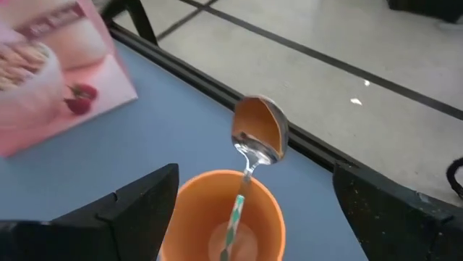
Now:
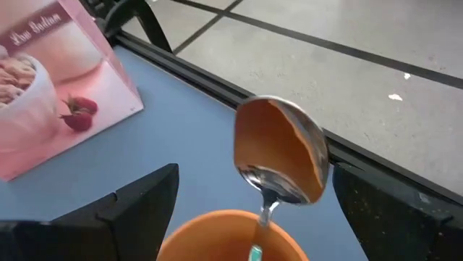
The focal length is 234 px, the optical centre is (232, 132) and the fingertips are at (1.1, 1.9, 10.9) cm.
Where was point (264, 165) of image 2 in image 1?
[251, 134]
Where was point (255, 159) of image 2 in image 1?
[246, 130]
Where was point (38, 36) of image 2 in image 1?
[55, 29]
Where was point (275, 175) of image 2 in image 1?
[257, 144]
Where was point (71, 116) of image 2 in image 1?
[73, 100]
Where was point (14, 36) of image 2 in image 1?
[34, 27]
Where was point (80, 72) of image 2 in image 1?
[87, 61]
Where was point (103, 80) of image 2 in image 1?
[105, 70]
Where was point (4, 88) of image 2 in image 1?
[17, 71]
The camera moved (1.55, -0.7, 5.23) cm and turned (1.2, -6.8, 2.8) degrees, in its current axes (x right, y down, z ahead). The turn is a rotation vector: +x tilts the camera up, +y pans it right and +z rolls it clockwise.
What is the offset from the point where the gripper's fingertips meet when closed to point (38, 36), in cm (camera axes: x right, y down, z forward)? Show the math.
Same point in image 1: (55, 29)
Lens distortion: small
Without the rotation = (55, 29) rotated by (-1.2, 6.8, -2.8) degrees = (92, 50)
Shift in x = 92 - 38 = 54 px
Pixels from centre = 92 - 232 = -140 px
Depth = (focal length * move right - pixels from centre * move ahead) / shift = (234 * 1.55 - (-140) * 5.23) / 54 = (362.7 - (-732.2)) / 54 = 1094.9 / 54 = 20.3 cm
Right of the camera ~ -17.0 cm
Down from the camera ~ -8.4 cm
From the fingertips = (right, down, depth) - fingertips = (-17.0, -8.4, 20.3) - (1.1, 1.9, 10.9) = (-18.1, -10.3, 9.4) cm
Would closing now pinch that exact spot? no
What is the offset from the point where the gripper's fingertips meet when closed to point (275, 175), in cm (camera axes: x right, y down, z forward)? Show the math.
Same point in image 1: (257, 144)
Lens distortion: small
Without the rotation = (257, 144) rotated by (-1.2, 6.8, -2.8) degrees = (286, 147)
Shift in y = 147 - 175 = -28 px
Pixels from centre = 147 - 132 = 15 px
Depth = (focal length * move down - pixels from centre * move ahead) / shift = (234 * (-0.7) - 15 * 5.23) / (-28) = (-163.8 - 78.45) / (-28) = -242.25 / (-28) = 8.7 cm
Right of the camera = (x - centre x) * depth / focal length = (275 - 232) * 8.7 / 234 = 1.6 cm
Down from the camera = (y - centre y) * depth / focal length = (175 - 132) * 8.7 / 234 = 1.6 cm
From the fingertips = (right, down, depth) - fingertips = (1.6, 1.6, 8.7) - (1.1, 1.9, 10.9) = (0.5, -0.3, -2.2) cm
Would closing now pinch that exact spot? maybe
